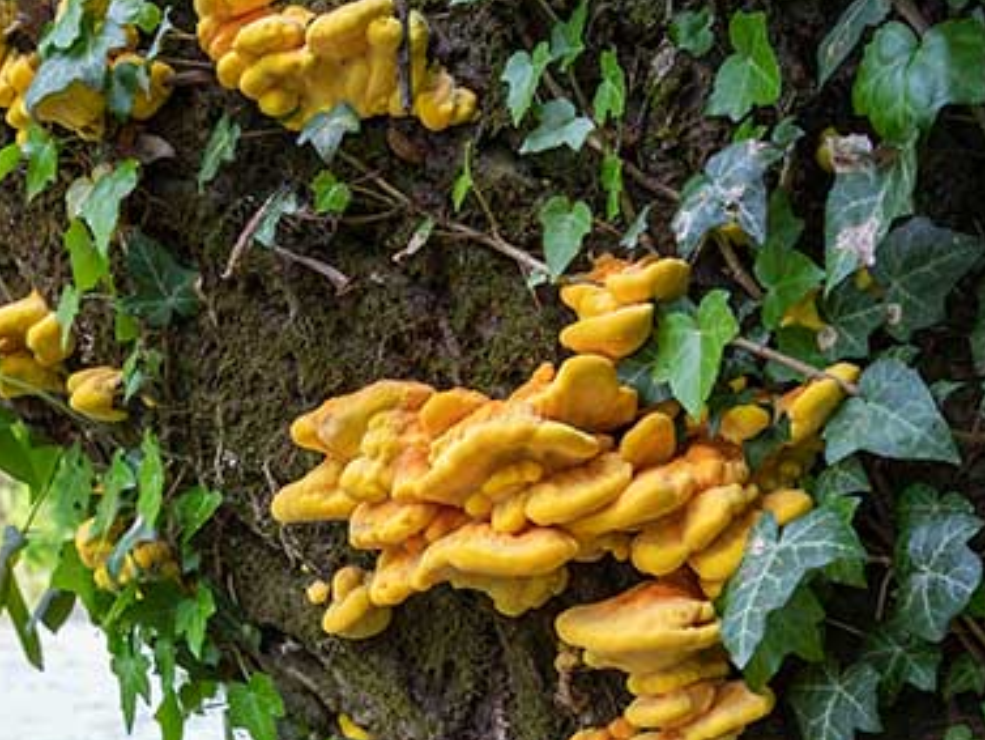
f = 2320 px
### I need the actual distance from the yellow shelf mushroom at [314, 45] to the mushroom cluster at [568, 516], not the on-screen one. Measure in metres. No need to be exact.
0.3 m

